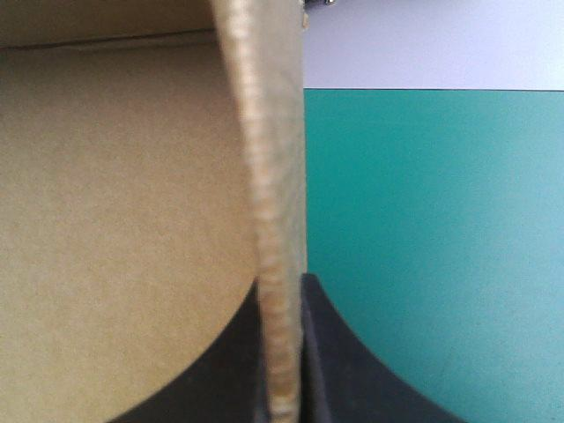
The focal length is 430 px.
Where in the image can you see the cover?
(270,167)

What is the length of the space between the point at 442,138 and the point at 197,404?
1.543 ft

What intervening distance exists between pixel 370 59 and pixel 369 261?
0.30 metres

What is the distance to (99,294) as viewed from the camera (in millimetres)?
199

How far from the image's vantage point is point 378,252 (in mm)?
446

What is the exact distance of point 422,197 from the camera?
0.46 metres

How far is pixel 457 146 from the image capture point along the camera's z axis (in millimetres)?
469

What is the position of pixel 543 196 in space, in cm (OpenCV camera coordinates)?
(23.8, 0.5, 39.8)

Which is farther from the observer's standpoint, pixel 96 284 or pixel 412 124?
pixel 412 124

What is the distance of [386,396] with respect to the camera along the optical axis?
66 mm

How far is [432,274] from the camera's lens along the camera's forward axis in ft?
1.34

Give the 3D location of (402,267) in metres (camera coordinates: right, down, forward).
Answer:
(0.118, 0.075, 0.426)

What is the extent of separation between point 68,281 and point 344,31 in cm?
58.2

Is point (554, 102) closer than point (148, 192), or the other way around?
point (148, 192)

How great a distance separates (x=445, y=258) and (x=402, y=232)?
51 millimetres

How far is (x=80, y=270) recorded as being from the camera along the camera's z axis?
7.91 inches

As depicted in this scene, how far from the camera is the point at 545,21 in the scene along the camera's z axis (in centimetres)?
50.4

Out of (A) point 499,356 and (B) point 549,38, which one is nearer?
(A) point 499,356
